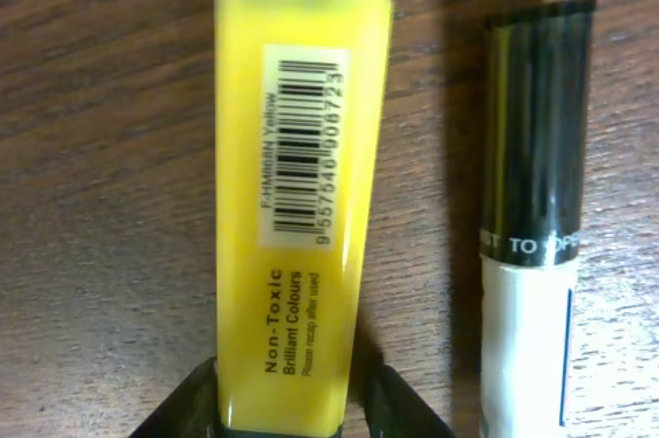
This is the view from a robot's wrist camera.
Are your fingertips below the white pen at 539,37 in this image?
Yes.
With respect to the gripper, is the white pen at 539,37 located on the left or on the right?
The answer is right.
